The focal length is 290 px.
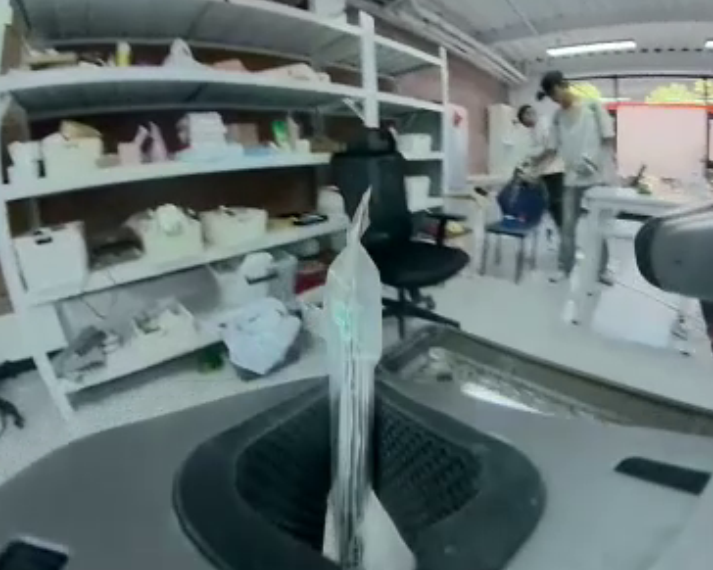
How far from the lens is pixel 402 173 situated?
5.271ft

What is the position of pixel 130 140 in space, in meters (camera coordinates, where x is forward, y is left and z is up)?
(1.266, 1.273, 0.769)

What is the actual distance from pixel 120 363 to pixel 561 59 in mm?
6629

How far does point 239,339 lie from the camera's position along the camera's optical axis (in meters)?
1.23

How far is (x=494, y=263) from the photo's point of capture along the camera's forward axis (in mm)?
2573

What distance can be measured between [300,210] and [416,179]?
94.3 centimetres

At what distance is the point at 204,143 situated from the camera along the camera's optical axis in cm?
108.0

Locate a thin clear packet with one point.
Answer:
(351, 365)

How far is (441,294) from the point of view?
6.836 feet

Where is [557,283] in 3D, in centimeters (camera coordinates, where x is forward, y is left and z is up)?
(212.6, -159.7, -2.8)

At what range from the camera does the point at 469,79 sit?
346.8cm

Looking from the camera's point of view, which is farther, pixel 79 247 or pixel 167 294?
pixel 167 294

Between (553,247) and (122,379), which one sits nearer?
(122,379)

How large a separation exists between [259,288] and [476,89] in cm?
436.6

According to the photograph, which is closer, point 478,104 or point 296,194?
point 296,194

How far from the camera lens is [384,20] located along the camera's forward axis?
7.253 feet

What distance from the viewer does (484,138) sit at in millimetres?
4111

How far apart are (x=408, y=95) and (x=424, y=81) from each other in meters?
0.38
